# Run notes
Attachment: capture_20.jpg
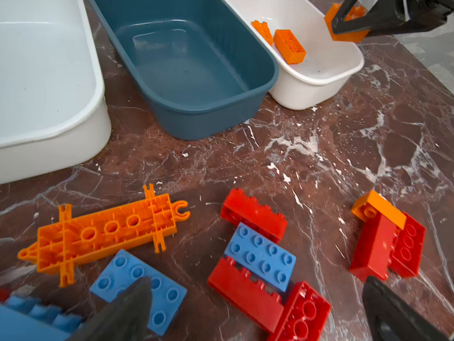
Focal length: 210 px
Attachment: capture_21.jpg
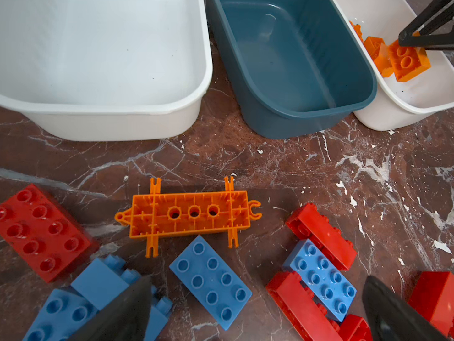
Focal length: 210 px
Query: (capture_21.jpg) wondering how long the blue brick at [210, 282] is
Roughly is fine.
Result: Around 6 cm, longest side.
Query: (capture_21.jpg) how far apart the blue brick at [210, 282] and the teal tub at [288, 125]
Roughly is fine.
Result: About 15 cm apart.
